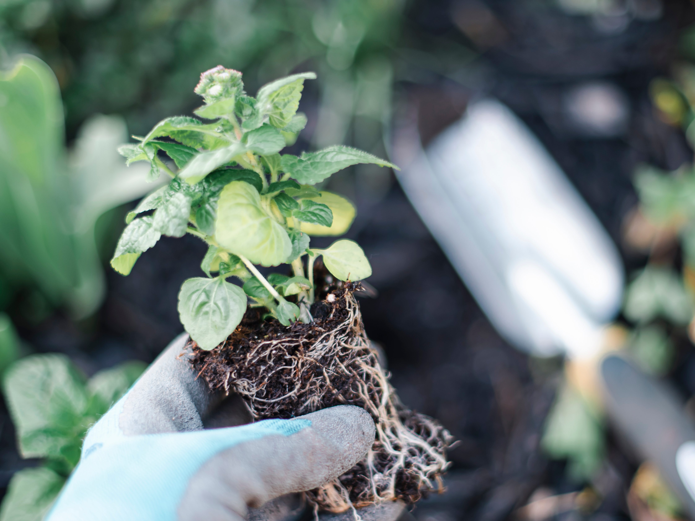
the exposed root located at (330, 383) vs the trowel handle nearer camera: The exposed root
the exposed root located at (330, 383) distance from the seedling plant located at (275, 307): 31 millimetres
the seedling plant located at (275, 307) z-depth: 199 millimetres
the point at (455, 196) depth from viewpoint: 429 millimetres
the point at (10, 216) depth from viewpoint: 331 millimetres
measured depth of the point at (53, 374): 253 millimetres
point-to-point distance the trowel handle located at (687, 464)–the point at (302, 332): 211 millimetres
